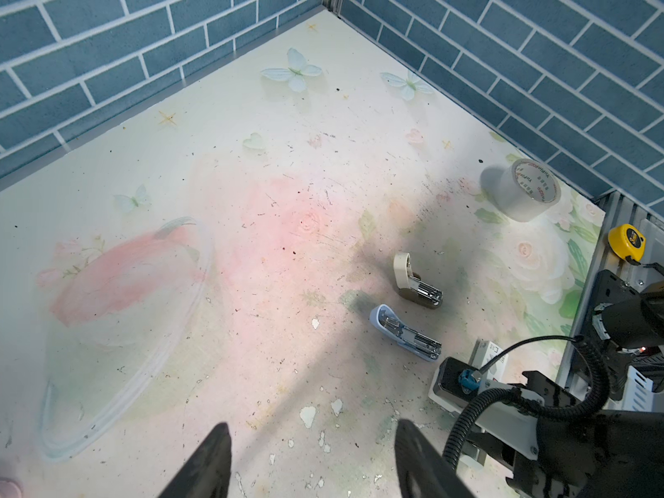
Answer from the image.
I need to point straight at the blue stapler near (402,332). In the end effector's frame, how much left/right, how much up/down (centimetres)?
To center the blue stapler near (402,332) on the tool axis, the gripper moves 12.3 cm right and 14.4 cm down.

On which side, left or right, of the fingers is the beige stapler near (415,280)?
To reach the beige stapler near (415,280), the hand has to go right.

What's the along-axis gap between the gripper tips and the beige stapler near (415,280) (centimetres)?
The axial distance from the jaws to the beige stapler near (415,280) is 26.9 cm.

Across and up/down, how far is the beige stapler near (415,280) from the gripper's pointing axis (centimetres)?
Aligning the claw with the beige stapler near (415,280) in the end effector's frame takes 14.4 cm right and 9.3 cm down.

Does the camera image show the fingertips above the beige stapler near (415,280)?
No.

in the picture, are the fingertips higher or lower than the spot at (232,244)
In the picture, the fingertips appear lower than the spot at (232,244).

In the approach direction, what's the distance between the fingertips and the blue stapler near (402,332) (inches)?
The blue stapler near (402,332) lies ahead of the gripper tips, along the gripper axis, by 9.1 in.

